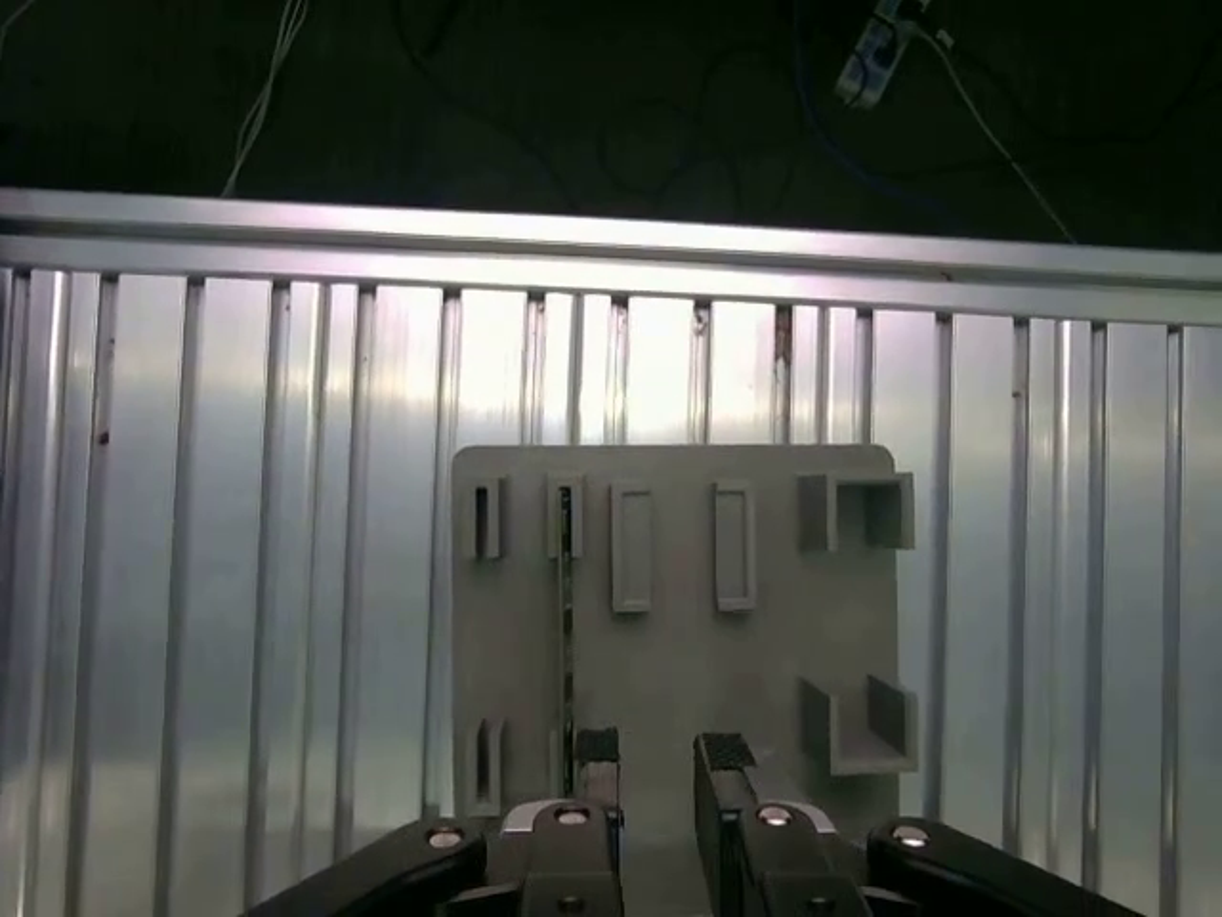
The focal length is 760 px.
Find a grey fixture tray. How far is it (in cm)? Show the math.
Location: (736, 564)
Opposite edges: (455, 680), (896, 678)
Size in the image = sqrt((896 - 455)^2 + (680 - 678)^2) = 441 px
Physical size: about 20.4 cm
Depth = focal length * physical size / size in the image = 760 * 20.4 / 441 = 35.2 cm
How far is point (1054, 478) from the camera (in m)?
0.369
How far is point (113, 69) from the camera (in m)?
1.146
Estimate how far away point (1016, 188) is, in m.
1.204
